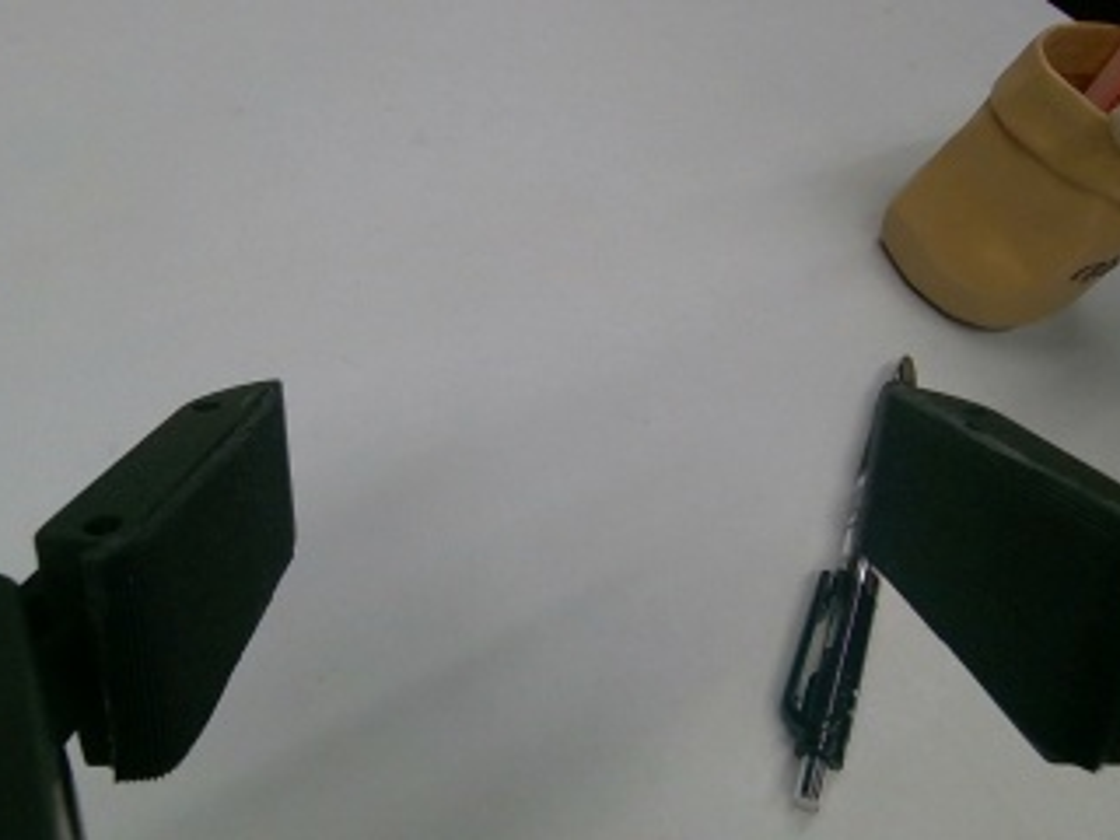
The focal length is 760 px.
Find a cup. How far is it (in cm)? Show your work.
Position in the image: (1041, 201)
Edge pixels: (977, 109), (1111, 267)
Size in the image = sqrt((1111 - 977)^2 + (267 - 109)^2) = 207 px
Real size: about 6.7 cm
Distance from the camera = focal length * real size / size in the image = 760 * 6.7 / 207 = 24.6 cm
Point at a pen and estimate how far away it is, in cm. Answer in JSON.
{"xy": [838, 673], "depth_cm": 18.1}
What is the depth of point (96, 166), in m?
0.234
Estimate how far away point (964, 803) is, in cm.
17.8
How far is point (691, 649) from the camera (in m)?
0.186
